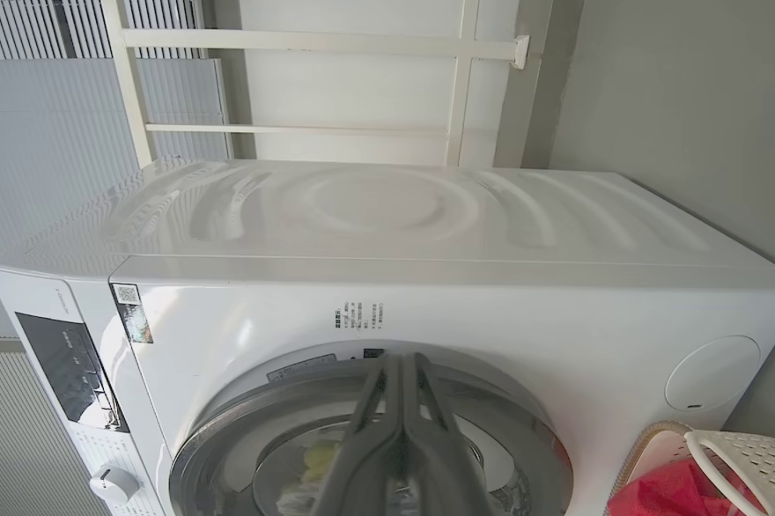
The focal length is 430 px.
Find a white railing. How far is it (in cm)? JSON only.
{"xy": [461, 47], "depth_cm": 96.2}
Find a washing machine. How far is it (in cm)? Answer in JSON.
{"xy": [210, 298], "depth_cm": 37.3}
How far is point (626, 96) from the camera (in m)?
0.73
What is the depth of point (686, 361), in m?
0.43
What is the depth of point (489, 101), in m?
1.07
